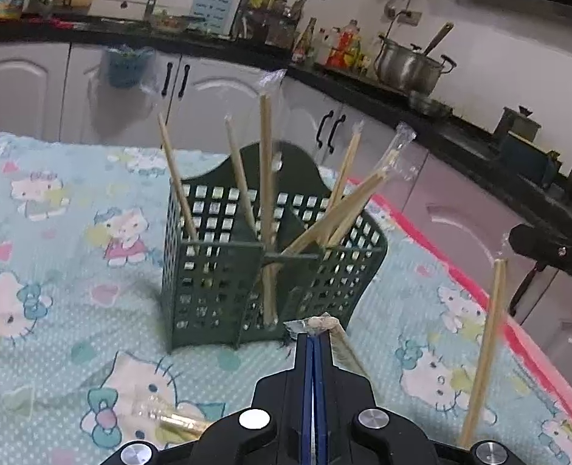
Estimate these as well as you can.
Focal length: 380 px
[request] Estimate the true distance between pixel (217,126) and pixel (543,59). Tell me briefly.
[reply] Around 1.24 m.
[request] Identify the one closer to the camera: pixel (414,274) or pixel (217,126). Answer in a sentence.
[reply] Pixel (414,274) is closer.
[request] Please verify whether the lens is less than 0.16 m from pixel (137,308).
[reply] no
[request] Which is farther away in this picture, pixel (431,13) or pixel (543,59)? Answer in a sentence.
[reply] Pixel (431,13) is deeper.
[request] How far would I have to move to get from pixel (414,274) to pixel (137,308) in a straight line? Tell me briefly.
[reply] Just about 0.38 m.
